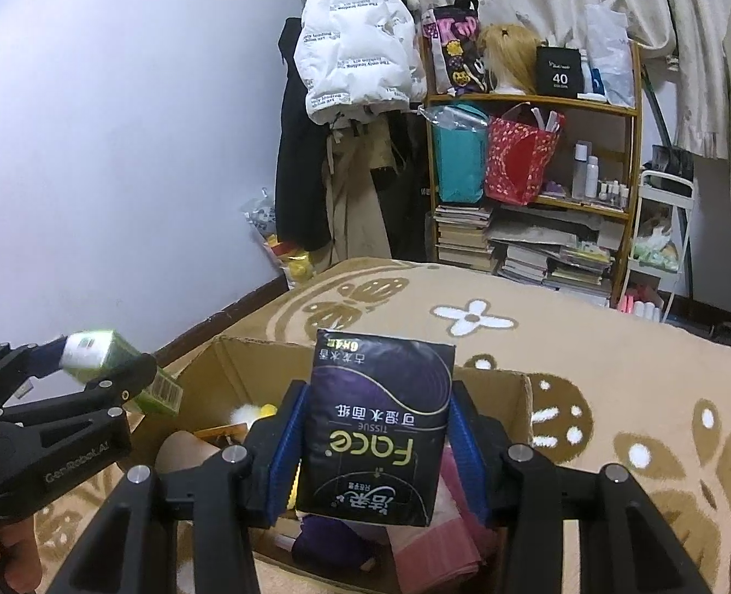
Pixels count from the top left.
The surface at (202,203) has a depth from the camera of 106.4 cm.
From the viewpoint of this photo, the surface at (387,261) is 65.3 cm away.
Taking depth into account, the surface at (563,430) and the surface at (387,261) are 46.3 cm apart.
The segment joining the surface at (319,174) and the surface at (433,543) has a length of 107.5 cm.
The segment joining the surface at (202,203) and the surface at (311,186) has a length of 39.8 cm.
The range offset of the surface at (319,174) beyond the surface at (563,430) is 79.4 cm.
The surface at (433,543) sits 12.9 cm from the camera.
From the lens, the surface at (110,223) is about 82.4 cm away.
